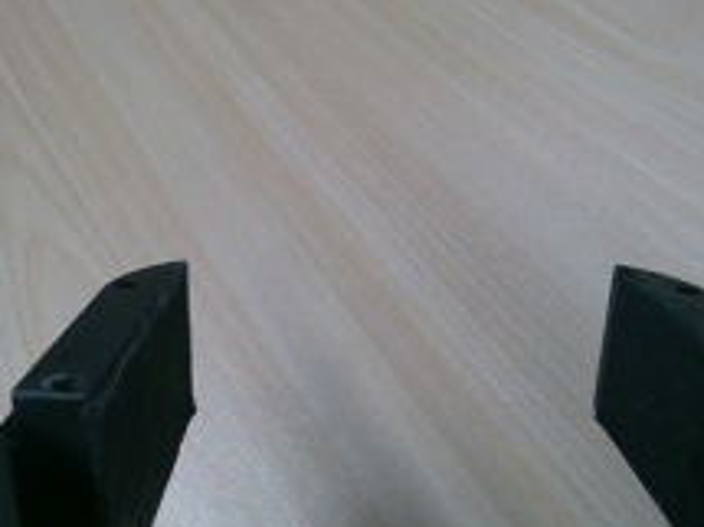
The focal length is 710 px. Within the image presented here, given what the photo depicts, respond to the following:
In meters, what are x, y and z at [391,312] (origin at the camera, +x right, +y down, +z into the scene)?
(0.008, 0.011, 0.156)

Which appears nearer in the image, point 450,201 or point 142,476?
point 142,476

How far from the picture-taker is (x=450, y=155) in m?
0.177

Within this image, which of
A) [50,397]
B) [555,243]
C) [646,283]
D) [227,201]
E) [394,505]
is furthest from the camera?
[227,201]

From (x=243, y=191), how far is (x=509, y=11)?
9.1 cm

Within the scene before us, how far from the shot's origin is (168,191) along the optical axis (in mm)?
189

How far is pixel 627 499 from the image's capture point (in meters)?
0.126

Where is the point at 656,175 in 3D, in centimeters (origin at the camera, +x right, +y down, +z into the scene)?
(6.8, -2.0, 16.2)

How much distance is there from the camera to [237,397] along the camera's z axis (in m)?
0.152

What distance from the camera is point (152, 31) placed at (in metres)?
0.230

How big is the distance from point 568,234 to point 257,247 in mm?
72

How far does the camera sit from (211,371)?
0.513 feet

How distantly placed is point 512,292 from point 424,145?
0.157 ft

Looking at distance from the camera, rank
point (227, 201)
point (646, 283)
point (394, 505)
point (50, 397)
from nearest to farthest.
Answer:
1. point (50, 397)
2. point (646, 283)
3. point (394, 505)
4. point (227, 201)

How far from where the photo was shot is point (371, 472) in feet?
0.450

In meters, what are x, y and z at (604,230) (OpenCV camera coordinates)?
(0.055, -0.007, 0.157)

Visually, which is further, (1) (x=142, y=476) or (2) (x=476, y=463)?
(2) (x=476, y=463)

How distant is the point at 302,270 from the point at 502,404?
55mm

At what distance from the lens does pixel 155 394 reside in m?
0.086

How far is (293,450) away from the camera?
0.143 meters

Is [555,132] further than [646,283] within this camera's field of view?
Yes

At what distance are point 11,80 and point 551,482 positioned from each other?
206mm

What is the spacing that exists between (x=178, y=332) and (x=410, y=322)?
6.8cm
